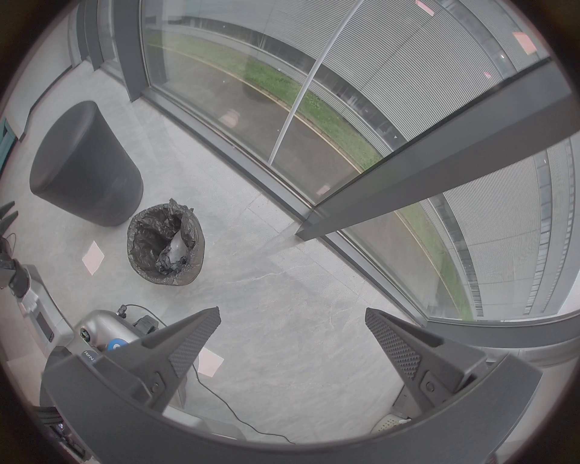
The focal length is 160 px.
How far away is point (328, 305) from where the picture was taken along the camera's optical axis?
753 mm

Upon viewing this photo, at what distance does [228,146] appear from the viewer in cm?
67.9

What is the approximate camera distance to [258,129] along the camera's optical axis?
0.572 m

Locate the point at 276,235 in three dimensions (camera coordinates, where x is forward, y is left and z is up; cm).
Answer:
(72.7, 5.6, -1.1)

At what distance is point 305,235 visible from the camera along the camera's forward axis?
0.718 meters

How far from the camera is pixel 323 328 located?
722 millimetres

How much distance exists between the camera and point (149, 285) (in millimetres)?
504

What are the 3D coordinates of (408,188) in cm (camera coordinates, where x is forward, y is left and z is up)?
(26.4, -24.5, 9.0)

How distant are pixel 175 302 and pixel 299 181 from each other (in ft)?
2.494

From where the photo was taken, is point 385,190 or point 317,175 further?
point 317,175

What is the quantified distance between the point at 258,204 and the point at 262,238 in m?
0.161

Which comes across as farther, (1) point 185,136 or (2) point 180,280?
(1) point 185,136

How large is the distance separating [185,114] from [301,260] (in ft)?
3.275

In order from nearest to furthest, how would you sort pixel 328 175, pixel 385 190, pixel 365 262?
pixel 385 190 < pixel 328 175 < pixel 365 262

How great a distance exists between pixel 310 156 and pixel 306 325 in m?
0.757

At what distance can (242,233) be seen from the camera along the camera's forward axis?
677 millimetres

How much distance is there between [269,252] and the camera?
70.3 centimetres

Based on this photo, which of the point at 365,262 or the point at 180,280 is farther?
the point at 365,262

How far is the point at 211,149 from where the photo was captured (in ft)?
2.261

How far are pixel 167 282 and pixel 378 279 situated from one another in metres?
1.012

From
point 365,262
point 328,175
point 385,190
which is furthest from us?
point 365,262

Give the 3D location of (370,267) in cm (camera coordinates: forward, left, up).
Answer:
(82.6, -46.8, -20.1)

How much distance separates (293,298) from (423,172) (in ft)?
2.229
